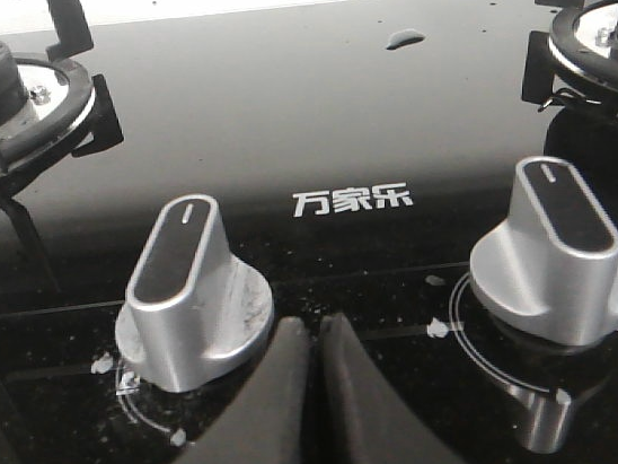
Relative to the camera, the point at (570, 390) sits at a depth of 149 mm.
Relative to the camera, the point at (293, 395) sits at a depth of 78 mm.
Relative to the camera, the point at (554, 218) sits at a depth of 145 mm.
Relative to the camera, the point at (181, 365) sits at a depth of 144 mm.
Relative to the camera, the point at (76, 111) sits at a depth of 292 mm.
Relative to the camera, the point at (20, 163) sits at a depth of 266 mm.
